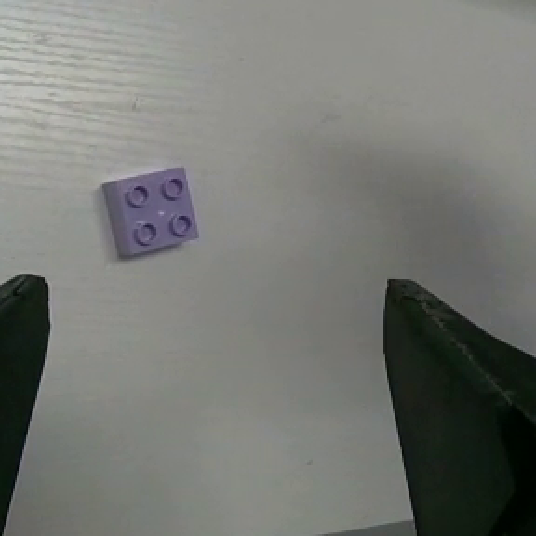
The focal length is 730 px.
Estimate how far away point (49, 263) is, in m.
0.305
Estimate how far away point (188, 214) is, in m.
0.313
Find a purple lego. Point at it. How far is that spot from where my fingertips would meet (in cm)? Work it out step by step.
Where the fingertips would meet: pixel (212, 294), depth ≈ 14.9 cm
Purple lego: pixel (151, 214), depth ≈ 30.6 cm
Forward = object depth − fingertip depth = 30.6 − 14.9 = 15.7 cm
Right of the fingertips ≈ -3.1 cm
Down from the fingertips ≈ -1.5 cm
Total distance = √(forward² + right² + down²) = √(15.7² + (-3.1)² + (-1.5)²) = 16.1 cm
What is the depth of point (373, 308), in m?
0.377
